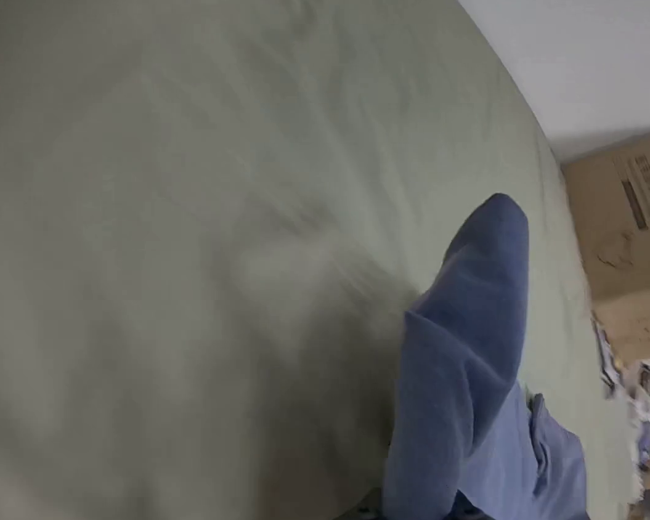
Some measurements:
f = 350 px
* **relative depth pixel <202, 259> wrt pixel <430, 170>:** -15cm
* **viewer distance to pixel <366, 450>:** 16cm
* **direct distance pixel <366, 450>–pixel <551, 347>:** 37cm
